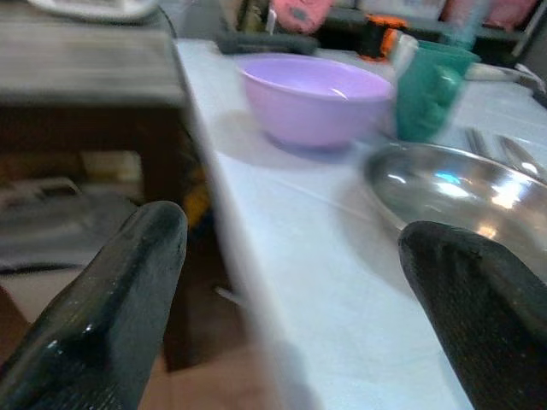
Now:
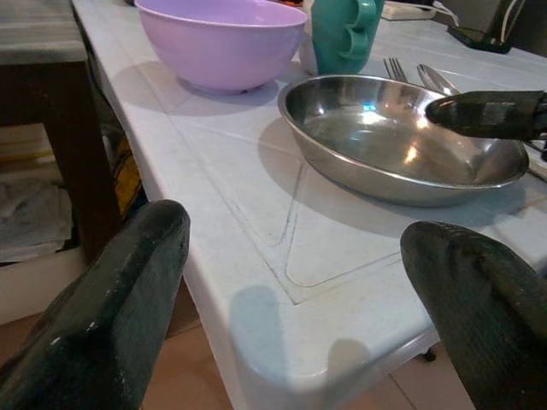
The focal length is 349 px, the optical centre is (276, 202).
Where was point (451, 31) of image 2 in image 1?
[537, 96]
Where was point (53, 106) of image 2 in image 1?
[149, 140]
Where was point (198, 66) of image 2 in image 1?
[288, 126]
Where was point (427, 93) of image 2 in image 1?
[512, 173]
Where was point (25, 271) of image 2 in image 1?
hidden
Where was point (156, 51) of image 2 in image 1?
[251, 108]
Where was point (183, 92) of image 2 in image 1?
[268, 146]
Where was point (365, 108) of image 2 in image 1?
[446, 181]
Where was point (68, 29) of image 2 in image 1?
[173, 76]
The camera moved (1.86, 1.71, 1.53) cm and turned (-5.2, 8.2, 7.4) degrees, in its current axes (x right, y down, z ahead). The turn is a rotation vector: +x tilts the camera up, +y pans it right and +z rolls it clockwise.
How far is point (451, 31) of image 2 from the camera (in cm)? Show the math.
In image 1: (537, 96)
Lens distortion: small
With the camera's turn undone = (537, 96) rotated by (5.2, -8.2, -7.4) degrees = (457, 43)
Disparity in y = 43 − 31 = 12 px
Pixels from centre = 43 − 202 = -159 px
Depth = (focal length × move down − pixels from centre × move ahead) / disparity = (349 × 1.71 − (-159) × 1.53) / 12 = (596.79 − (-243.27)) / 12 = 840.06 / 12 = 70.0 cm
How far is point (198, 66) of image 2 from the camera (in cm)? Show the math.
In image 1: (288, 126)
Lens distortion: small
With the camera's turn undone = (288, 126) rotated by (5.2, -8.2, -7.4) degrees = (225, 94)
Disparity in y = 94 − 66 = 28 px
Pixels from centre = 94 − 202 = -108 px
Depth = (focal length × move down − pixels from centre × move ahead) / disparity = (349 × 1.71 − (-108) × 1.53) / 28 = (596.79 − (-165.24)) / 28 = 762.03 / 28 = 27.2 cm
